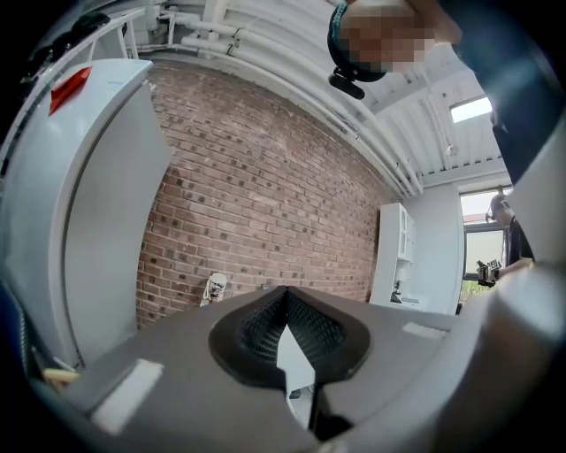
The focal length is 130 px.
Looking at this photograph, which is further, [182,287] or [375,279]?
[375,279]

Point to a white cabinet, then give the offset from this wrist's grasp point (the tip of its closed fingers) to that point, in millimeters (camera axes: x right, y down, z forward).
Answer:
[399, 256], offset (1259, 296, 1074)

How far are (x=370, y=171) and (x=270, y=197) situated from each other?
4.911ft

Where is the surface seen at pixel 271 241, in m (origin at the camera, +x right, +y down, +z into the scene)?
(-0.078, 0.108, 0.856)

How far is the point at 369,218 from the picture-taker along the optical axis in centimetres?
140.7

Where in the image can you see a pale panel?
[98,204]

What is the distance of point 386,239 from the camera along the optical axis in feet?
4.344

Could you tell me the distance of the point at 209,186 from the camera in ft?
2.286

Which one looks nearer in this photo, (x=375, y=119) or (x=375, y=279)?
(x=375, y=119)

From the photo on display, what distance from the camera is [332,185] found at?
1.149m

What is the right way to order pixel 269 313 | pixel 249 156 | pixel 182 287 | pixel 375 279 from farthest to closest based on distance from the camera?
pixel 375 279, pixel 249 156, pixel 182 287, pixel 269 313

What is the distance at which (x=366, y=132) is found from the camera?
111.8 centimetres

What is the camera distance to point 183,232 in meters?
0.625

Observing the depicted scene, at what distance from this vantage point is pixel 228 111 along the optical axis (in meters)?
0.749

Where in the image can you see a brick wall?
(266, 195)

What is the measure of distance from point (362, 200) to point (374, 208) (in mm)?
303

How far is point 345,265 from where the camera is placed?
46.05 inches

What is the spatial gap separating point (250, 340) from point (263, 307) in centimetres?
2.1

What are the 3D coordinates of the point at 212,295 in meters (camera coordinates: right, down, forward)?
(-0.357, 0.354, 0.579)

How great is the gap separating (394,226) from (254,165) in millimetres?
1576
